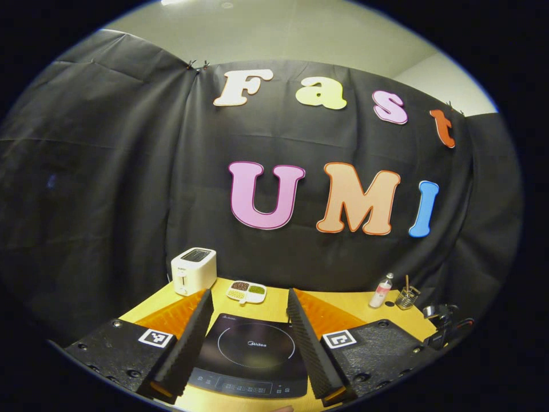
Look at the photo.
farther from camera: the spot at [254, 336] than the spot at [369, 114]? no
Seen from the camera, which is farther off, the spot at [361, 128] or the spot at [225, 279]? the spot at [225, 279]
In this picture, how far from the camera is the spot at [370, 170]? approximately 639 millimeters
